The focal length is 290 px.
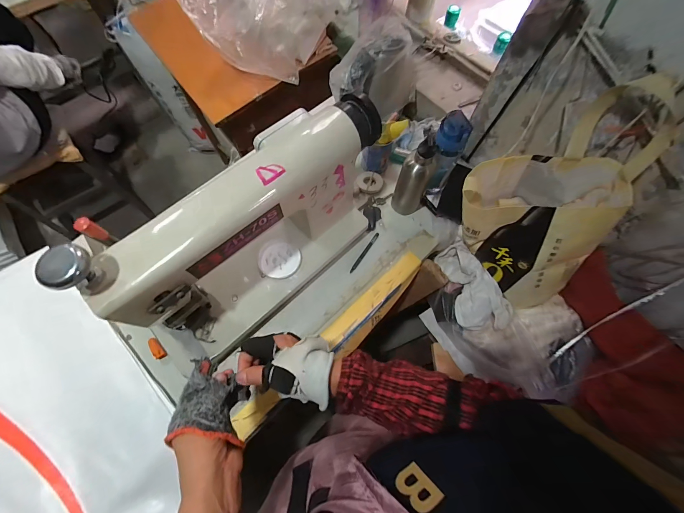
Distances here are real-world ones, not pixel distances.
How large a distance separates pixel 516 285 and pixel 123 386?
831 mm

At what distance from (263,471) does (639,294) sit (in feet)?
3.829

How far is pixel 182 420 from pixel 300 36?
967 mm

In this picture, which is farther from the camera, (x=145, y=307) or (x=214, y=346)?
(x=214, y=346)

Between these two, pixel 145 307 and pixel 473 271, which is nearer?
pixel 145 307

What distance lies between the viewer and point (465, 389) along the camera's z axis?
357mm

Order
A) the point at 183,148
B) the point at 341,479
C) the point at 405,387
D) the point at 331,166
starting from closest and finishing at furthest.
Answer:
the point at 341,479 → the point at 405,387 → the point at 331,166 → the point at 183,148

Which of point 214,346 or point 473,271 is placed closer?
point 214,346

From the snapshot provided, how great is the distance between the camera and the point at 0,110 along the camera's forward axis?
84.9cm

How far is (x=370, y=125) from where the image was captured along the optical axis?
19.94 inches

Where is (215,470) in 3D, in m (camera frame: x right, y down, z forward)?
(-0.133, 0.225, 0.305)

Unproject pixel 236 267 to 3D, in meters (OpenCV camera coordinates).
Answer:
(-0.226, 0.023, 0.624)

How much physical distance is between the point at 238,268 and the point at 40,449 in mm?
455

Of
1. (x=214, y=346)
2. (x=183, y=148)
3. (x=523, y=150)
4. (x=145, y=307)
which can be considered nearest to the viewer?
(x=145, y=307)

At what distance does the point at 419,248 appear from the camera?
706mm

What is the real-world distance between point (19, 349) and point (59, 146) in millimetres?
868

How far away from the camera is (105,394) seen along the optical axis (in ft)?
1.819

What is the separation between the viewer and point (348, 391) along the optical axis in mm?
347

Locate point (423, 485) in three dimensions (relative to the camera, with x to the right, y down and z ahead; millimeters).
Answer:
(67, 187, 238)

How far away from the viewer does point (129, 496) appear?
0.511 m

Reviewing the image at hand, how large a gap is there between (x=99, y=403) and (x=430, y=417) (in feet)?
1.989

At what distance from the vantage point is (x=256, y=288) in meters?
0.615

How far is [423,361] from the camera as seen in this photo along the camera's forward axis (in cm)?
91.5
